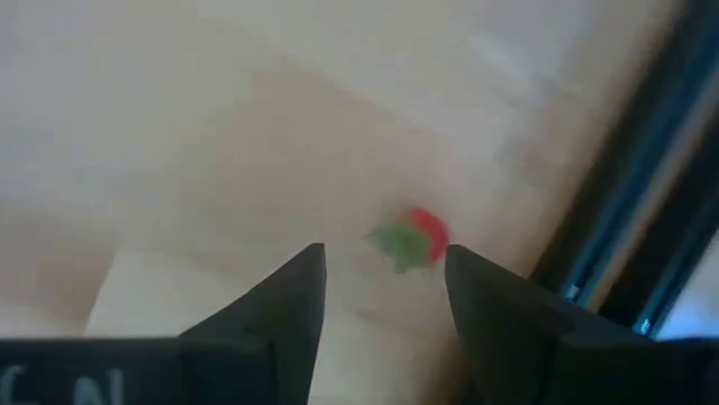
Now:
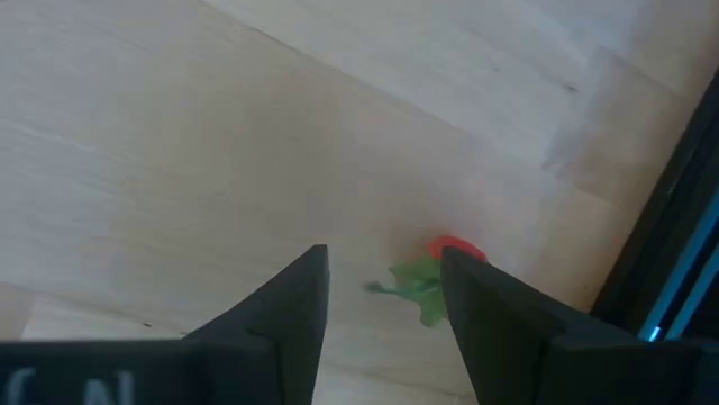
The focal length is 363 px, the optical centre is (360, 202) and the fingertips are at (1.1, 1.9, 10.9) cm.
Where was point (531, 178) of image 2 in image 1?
[486, 170]
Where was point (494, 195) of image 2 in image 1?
[458, 181]
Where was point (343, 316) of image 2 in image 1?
[341, 268]
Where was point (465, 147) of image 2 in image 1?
[435, 144]
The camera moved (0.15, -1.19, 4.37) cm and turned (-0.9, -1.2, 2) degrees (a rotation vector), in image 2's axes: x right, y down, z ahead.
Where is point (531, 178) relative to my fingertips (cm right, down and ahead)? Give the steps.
Match in image 1: (486, 170)
Lens distortion: small
Corrected for the turn = (486, 170) rotated by (0.9, 1.2, -2) degrees = (493, 159)
Parallax in x = 493 - 531 = -38 px
Pixels from centre = 493 - 360 = 133 px
Depth = (focal length * move right - pixels from centre * move ahead) / parallax = (363 * 0.15 - 133 * 4.37) / (-38) = (54.45 - 581.21) / (-38) = -526.76 / (-38) = 13.9 cm
Right of the camera = (x - centre x) * depth / focal length = (531 - 360) * 13.9 / 363 = 6.5 cm
Down from the camera = (y - centre y) * depth / focal length = (178 - 202) * 13.9 / 363 = -0.9 cm
Offset = (right, down, depth) - fingertips = (6.5, -0.9, 13.9) - (1.1, 1.9, 10.9) = (5.4, -2.8, 3.0) cm
If I closed now, would that point be between the fingertips? no
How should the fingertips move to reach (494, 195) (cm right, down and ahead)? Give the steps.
Match in image 1: (458, 181)
Lens distortion: small
Corrected for the turn = (458, 181) rotated by (0.9, 1.2, -2) degrees = (465, 172)
Parallax in x = 465 - 494 = -29 px
Pixels from centre = 465 - 360 = 105 px
Depth = (focal length * move right - pixels from centre * move ahead) / parallax = (363 * 0.15 - 105 * 4.37) / (-29) = (54.45 - 458.85) / (-29) = -404.4 / (-29) = 13.9 cm
Right of the camera = (x - centre x) * depth / focal length = (494 - 360) * 13.9 / 363 = 5.1 cm
Down from the camera = (y - centre y) * depth / focal length = (195 - 202) * 13.9 / 363 = -0.3 cm
Offset = (right, down, depth) - fingertips = (5.1, -0.3, 13.9) - (1.1, 1.9, 10.9) = (4.0, -2.2, 3.0) cm
If I closed now, would that point be between the fingertips? no
